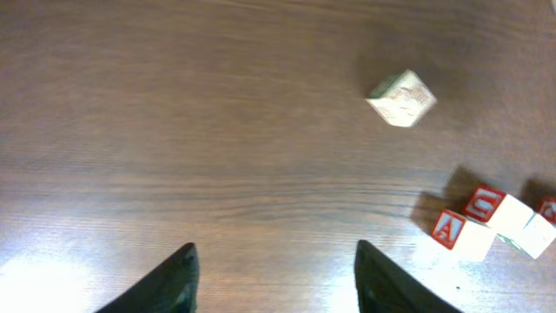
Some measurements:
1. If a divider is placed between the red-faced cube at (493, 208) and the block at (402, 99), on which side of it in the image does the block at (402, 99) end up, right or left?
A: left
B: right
A
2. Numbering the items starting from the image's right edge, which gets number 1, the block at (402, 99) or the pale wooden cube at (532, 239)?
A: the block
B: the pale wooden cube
B
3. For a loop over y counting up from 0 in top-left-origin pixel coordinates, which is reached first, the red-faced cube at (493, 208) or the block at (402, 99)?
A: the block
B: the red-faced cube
A
